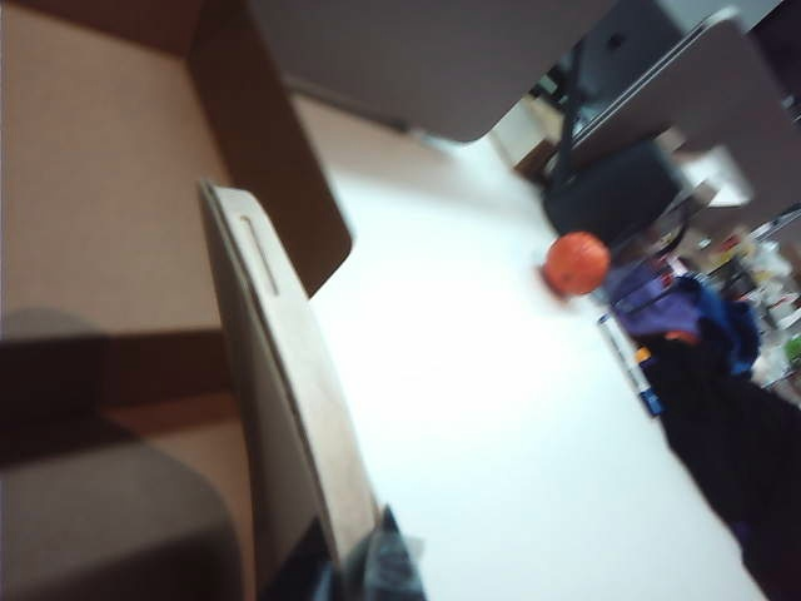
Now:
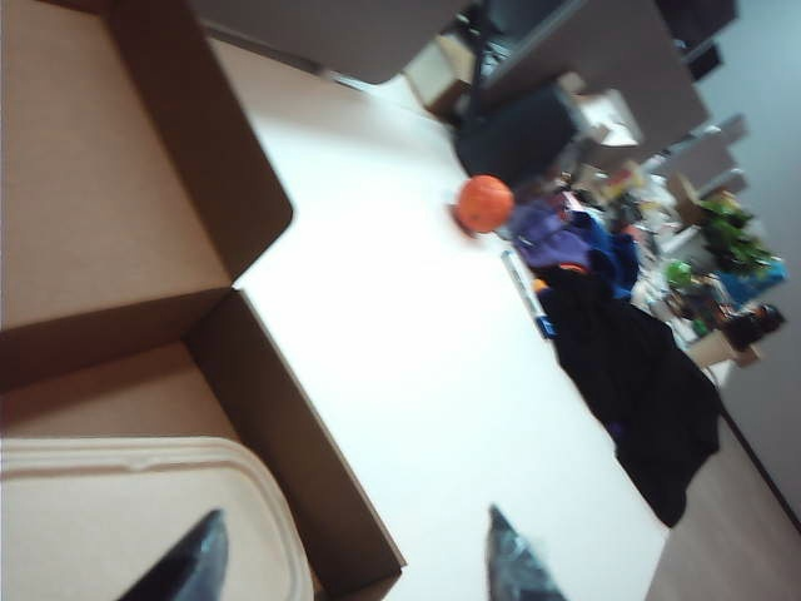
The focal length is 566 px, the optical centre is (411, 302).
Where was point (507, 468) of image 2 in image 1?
[610, 571]
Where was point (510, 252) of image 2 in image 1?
[606, 318]
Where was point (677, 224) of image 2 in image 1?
[795, 296]
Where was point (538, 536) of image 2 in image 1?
out of view
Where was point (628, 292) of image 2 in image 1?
[748, 367]
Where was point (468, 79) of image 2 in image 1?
[558, 139]
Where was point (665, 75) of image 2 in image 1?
[776, 134]
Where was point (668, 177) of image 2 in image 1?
[782, 246]
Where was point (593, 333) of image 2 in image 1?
[709, 412]
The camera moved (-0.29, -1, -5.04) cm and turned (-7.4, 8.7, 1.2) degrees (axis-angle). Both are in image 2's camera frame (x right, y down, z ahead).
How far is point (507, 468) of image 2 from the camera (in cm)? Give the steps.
Match in image 1: (610, 571)
Lens distortion: small
Without the rotation = (610, 571) rotated by (7.4, -8.7, -1.2) degrees = (515, 475)
Parallax in x = 515 - 507 = 8 px, too small to triangulate
Estimated depth ~ 55.7 cm
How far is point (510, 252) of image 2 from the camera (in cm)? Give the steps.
Match in image 1: (606, 318)
Lens distortion: small
Without the rotation = (606, 318) rotated by (7.4, -8.7, -1.2) degrees = (514, 242)
Parallax in y = 242 - 252 = -10 px
Pixels from centre = 242 - 302 = -60 px
Depth = (focal length * move down - pixels from centre * move ahead) / parallax = (566 * (-1) - (-60) * (-5.04)) / (-10) = (-566 - 302.4) / (-10) = -868.4 / (-10) = 86.8 cm
